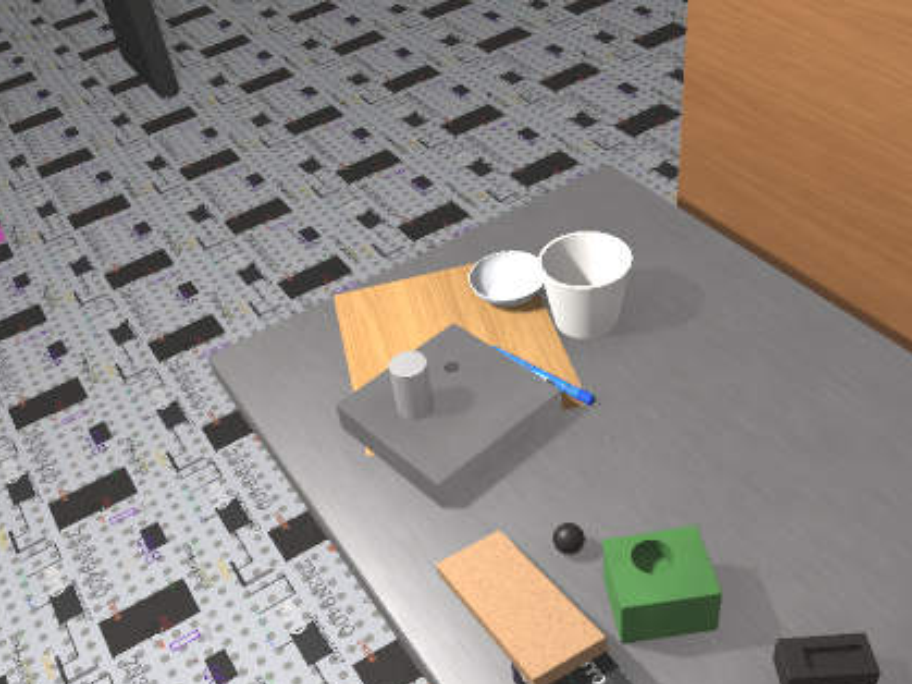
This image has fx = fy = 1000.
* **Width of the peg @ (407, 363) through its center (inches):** 1.3
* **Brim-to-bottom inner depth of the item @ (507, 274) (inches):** 0.9
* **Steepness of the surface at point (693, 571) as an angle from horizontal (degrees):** 0
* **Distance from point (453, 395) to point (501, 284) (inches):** 8.0
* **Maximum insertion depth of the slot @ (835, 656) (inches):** 0.2
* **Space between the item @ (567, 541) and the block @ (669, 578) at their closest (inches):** 1.0
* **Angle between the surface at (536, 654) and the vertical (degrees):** 77
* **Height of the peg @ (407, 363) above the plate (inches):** 2.2
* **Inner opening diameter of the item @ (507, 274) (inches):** 3.2
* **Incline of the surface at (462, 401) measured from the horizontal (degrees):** 0
